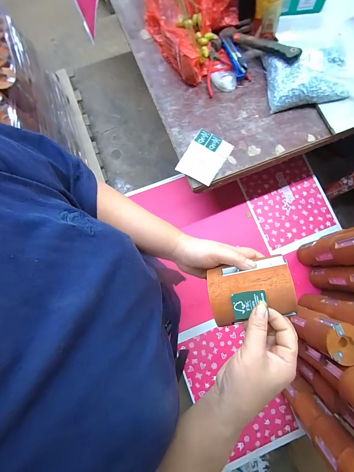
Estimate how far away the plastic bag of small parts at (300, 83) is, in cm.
59.4
